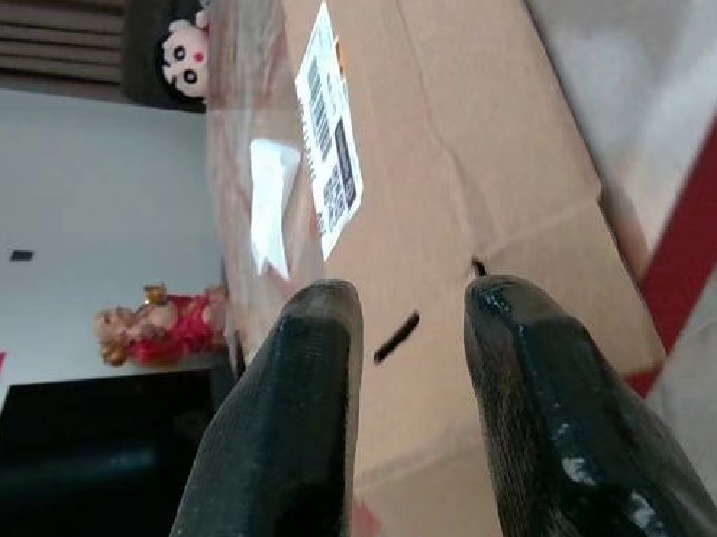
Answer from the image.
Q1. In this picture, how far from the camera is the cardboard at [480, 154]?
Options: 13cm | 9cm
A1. 13cm

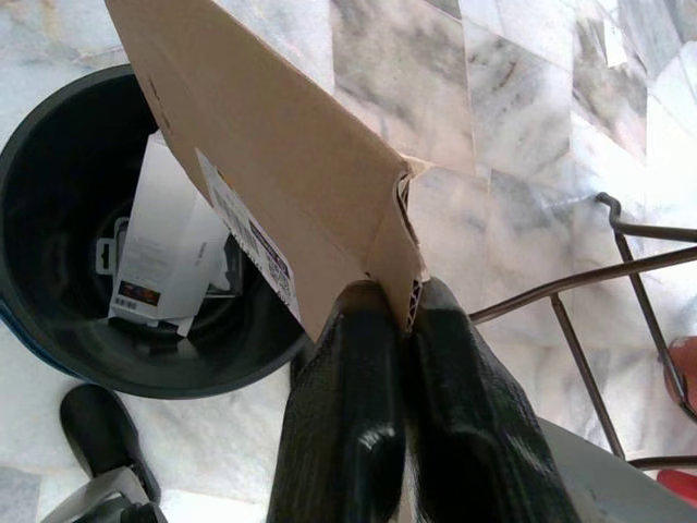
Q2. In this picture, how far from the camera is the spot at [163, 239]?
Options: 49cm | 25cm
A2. 49cm

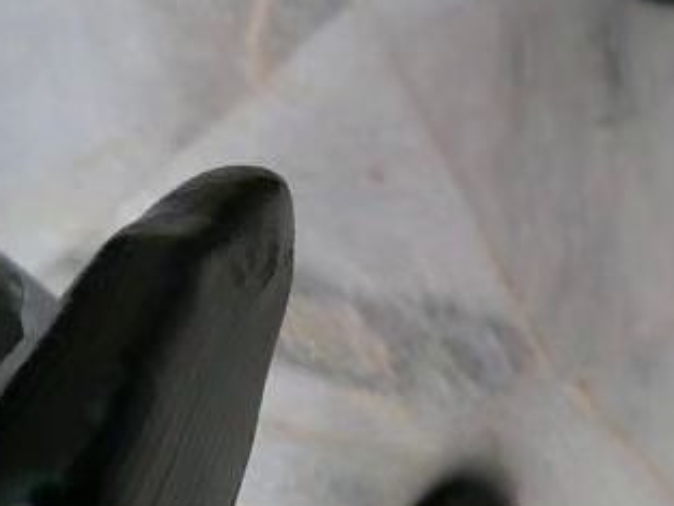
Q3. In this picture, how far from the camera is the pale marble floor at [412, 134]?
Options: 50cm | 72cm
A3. 72cm

